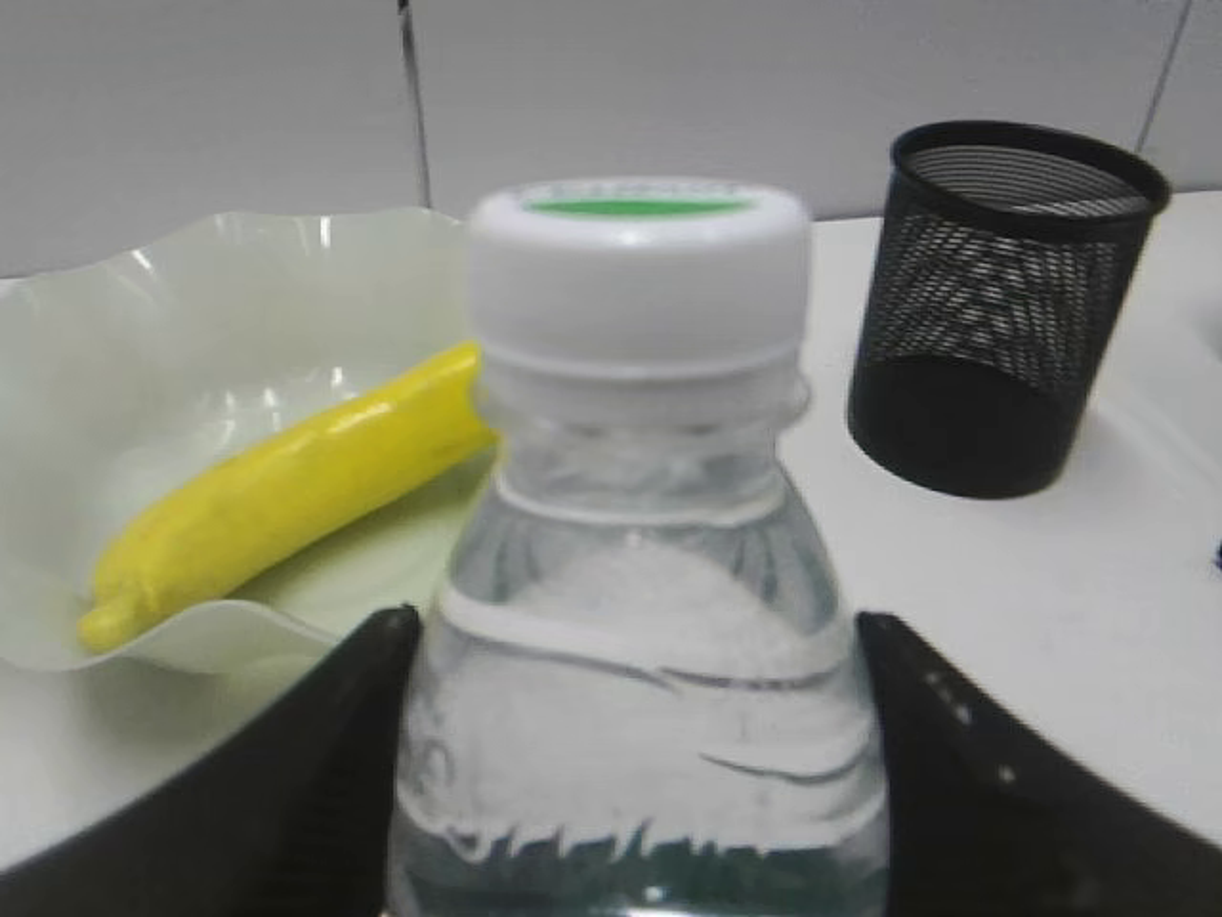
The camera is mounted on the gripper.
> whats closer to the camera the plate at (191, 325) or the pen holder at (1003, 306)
The pen holder
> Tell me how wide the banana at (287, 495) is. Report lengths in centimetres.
About 3.2 cm
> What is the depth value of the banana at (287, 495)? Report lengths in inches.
About 10.3 in
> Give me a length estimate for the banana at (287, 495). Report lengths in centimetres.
About 11.3 cm
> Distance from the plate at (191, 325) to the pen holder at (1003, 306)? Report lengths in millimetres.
About 272 mm
